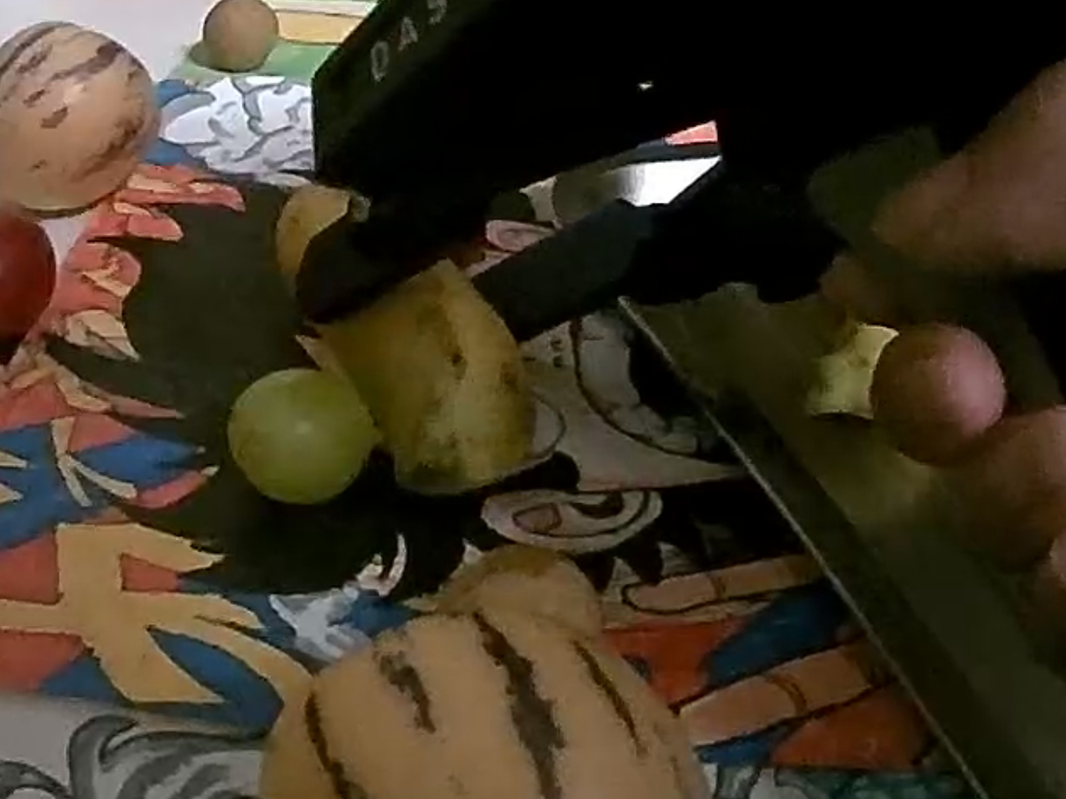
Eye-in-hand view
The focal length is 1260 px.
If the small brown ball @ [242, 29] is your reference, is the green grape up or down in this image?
down

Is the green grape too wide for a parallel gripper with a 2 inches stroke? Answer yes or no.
no

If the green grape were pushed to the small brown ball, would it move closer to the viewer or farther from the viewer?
farther

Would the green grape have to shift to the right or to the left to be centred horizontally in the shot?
right

